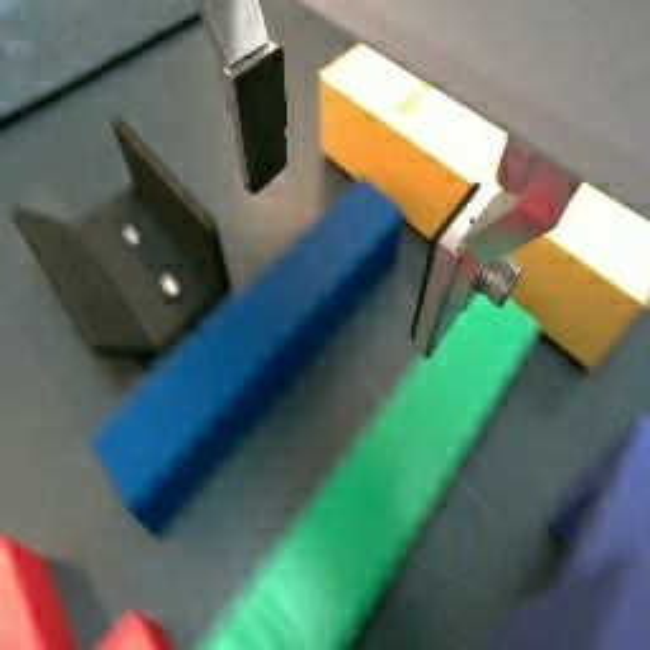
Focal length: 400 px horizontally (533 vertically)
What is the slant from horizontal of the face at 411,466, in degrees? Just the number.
0
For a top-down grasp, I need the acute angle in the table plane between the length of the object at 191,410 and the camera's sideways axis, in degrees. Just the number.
46
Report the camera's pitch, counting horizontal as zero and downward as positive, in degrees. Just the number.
55
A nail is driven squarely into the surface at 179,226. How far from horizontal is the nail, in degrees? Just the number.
5
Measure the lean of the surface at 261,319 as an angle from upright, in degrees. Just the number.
90
